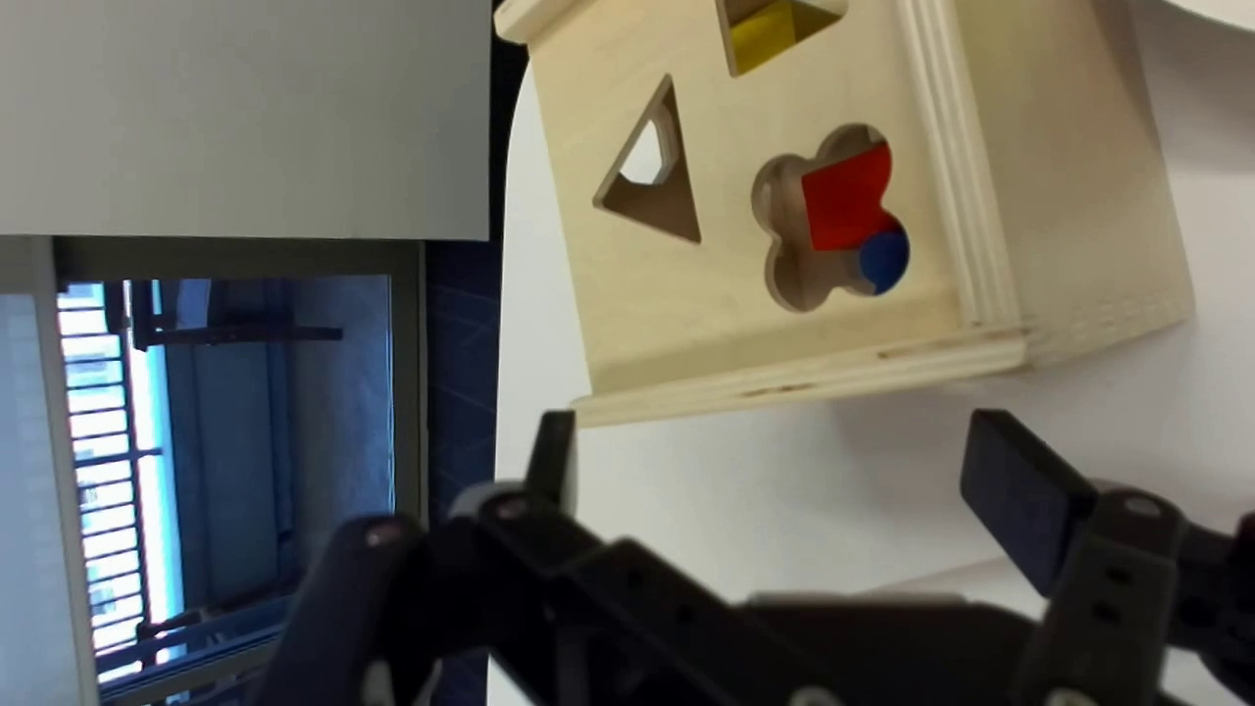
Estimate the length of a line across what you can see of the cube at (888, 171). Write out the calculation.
True size: about 18.1 cm
Opposite edges: (560, 212), (1158, 139)
Apparent size = sqrt((1158 - 560)^2 + (212 - 139)^2) = 602 px
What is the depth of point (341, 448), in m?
2.662
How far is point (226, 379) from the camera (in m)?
2.805
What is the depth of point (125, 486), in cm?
261.5
